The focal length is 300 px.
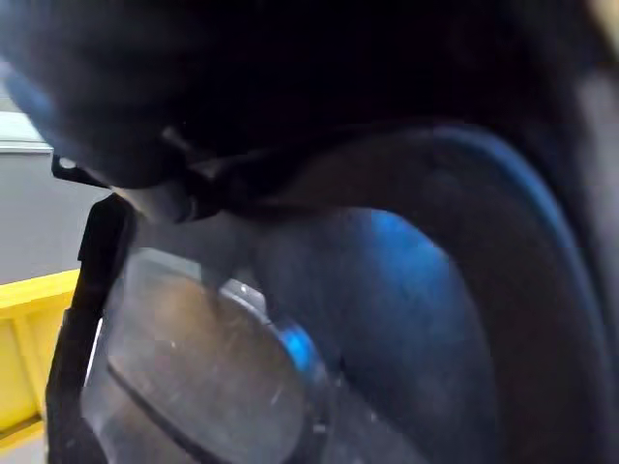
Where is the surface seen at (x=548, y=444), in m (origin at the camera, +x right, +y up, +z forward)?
(0.053, -0.042, 0.064)

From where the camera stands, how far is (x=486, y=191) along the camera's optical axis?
0.070 meters

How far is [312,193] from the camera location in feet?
0.295

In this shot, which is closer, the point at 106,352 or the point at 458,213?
the point at 458,213

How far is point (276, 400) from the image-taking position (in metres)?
0.105

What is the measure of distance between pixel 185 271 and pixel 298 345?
5.9 centimetres

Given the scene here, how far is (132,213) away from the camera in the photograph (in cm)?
15.1

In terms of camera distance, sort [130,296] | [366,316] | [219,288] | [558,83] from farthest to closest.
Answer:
[130,296], [219,288], [366,316], [558,83]

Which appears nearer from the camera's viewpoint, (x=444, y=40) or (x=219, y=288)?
(x=444, y=40)

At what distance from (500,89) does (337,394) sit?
0.278 ft

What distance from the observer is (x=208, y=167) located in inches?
4.01

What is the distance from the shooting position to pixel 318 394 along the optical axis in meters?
0.092

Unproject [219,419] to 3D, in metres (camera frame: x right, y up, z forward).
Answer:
(-0.032, -0.072, 0.128)

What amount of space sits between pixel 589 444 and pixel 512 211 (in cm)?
4.9

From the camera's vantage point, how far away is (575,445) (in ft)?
0.204

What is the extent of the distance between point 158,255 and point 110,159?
0.074 metres

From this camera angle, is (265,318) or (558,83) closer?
(558,83)

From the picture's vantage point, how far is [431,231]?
7.6cm

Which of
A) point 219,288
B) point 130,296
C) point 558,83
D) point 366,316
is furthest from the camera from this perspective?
point 130,296

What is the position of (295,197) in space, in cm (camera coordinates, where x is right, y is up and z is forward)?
(0.0, 1.5, 9.2)

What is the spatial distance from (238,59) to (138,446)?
16.3cm

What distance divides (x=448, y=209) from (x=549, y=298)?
0.027 m

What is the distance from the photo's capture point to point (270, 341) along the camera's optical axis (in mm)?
102
